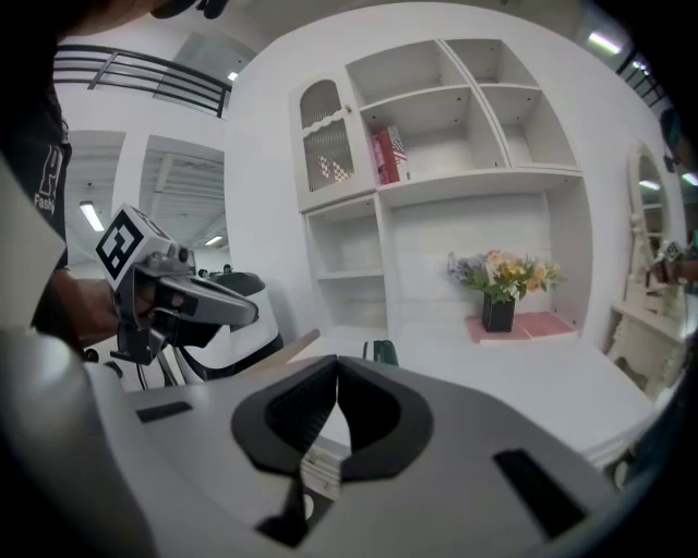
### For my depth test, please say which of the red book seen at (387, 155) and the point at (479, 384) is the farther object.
red book seen at (387, 155)

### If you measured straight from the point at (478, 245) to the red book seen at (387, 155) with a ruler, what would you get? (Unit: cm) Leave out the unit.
49.3

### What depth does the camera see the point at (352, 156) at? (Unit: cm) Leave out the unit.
46.1

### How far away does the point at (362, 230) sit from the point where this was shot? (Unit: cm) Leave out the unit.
76.1

